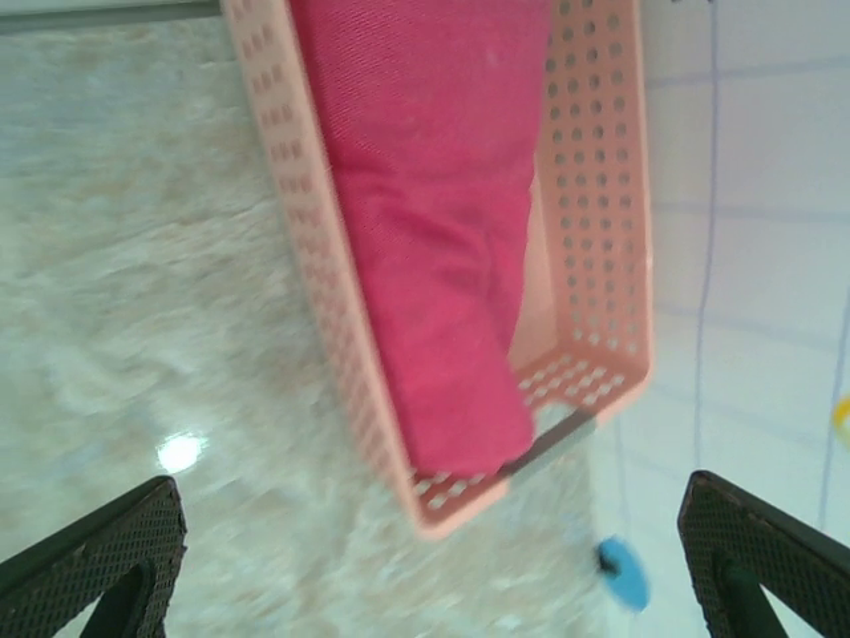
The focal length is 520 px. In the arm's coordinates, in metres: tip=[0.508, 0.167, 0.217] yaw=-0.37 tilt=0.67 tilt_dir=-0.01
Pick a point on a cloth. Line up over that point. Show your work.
Cloth: at (426, 85)
Spot straight below the gripper: (185, 311)
Offset right in the picture: about 0.086 m
Offset up in the picture: about 0.099 m
Picture right, in the arm's axes = (cos(yaw), sin(yaw)) = (cos(-0.37), sin(-0.37)) = (0.932, -0.362)
Picture up, in the arm's axes = (-sin(yaw), cos(yaw)) = (0.362, 0.932)
Move = offset right * picture right + offset up * picture up = 0.086 * (0.932, -0.362) + 0.099 * (0.362, 0.932) = (0.116, 0.061) m
Target = tip + move = (0.508, 0.167) + (0.116, 0.061) = (0.624, 0.228) m
Length of the move = sqrt(0.116^2 + 0.061^2) = 0.131 m
Already lined up (within 0.02 m)? 0.131 >= 0.02, so no
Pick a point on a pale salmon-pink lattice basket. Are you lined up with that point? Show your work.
Pale salmon-pink lattice basket: at (582, 342)
Spot straight below the gripper: (185, 311)
Offset right in the picture: about 0.267 m
Offset up in the picture: about -0.056 m
Picture right, in the arm's axes = (cos(yaw), sin(yaw)) = (cos(-0.37), sin(-0.37)) = (0.932, -0.362)
Picture up, in the arm's axes = (-sin(yaw), cos(yaw)) = (0.362, 0.932)
Move = offset right * picture right + offset up * picture up = 0.267 * (0.932, -0.362) + (-0.056) * (0.362, 0.932) = (0.229, -0.149) m
Target = tip + move = (0.508, 0.167) + (0.229, -0.149) = (0.737, 0.018) m
Length of the move = sqrt(0.229^2 + (-0.149)^2) = 0.273 m
Lined up (within 0.02 m)? 0.273 >= 0.02, so no
